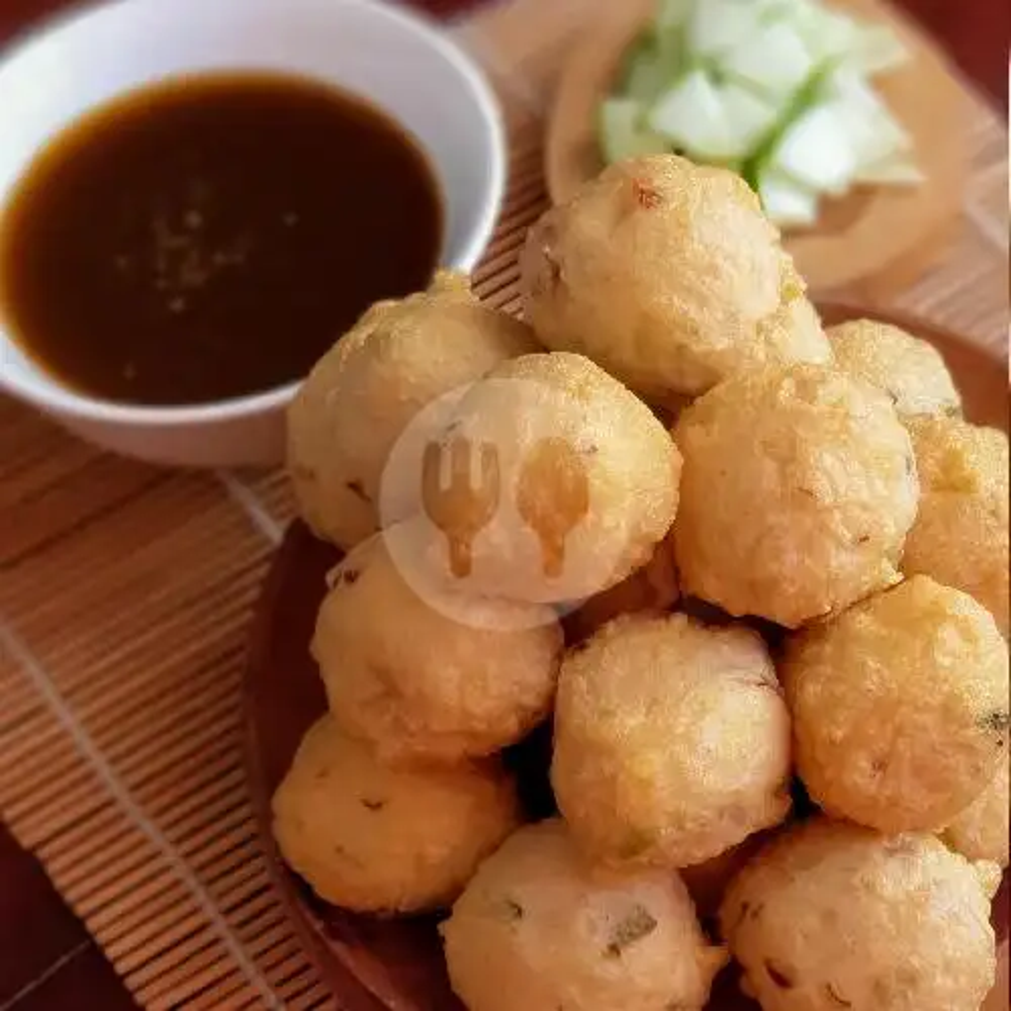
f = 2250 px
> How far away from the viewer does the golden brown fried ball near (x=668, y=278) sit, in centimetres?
34.6
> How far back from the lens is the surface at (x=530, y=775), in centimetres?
37.7
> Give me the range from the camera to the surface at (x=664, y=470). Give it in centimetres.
33.6
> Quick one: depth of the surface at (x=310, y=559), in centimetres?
41.6
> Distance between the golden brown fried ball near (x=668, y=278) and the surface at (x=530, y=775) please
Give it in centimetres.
8.9
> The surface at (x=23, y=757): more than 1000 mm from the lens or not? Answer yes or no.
No.
